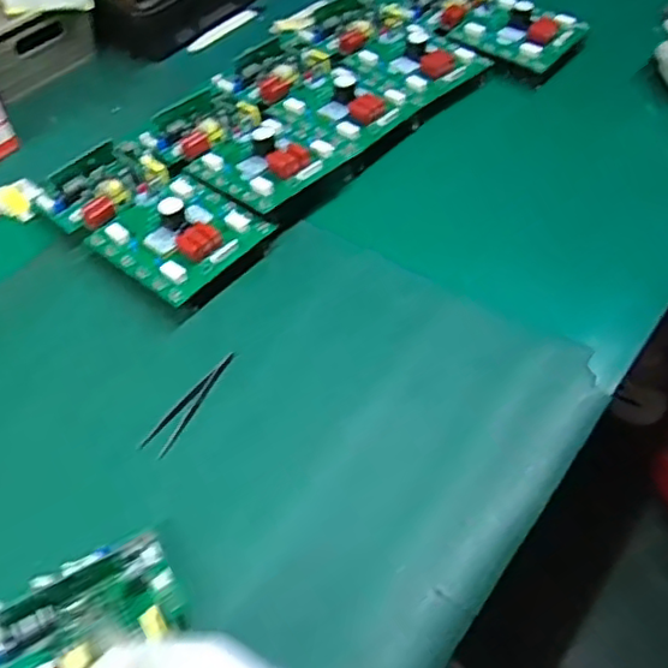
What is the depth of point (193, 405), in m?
0.587
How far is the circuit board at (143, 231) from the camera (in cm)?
69.2
